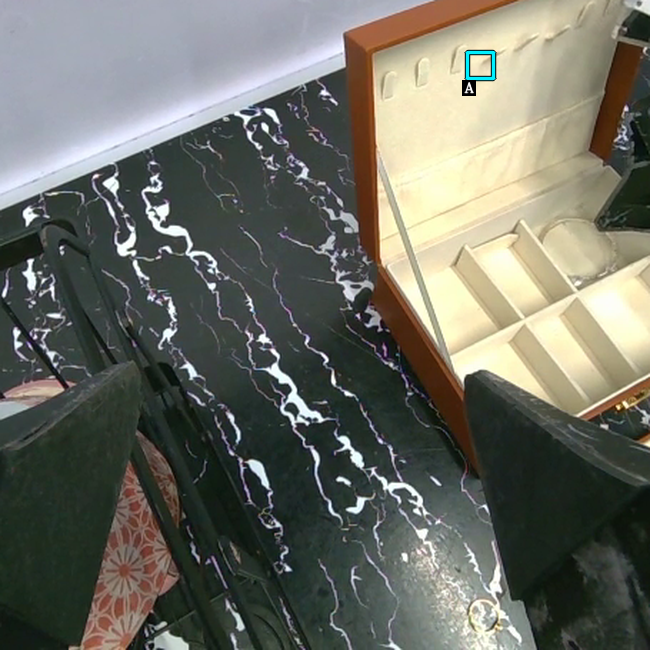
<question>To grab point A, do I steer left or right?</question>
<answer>right</answer>
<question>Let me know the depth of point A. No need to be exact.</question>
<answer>37 cm</answer>
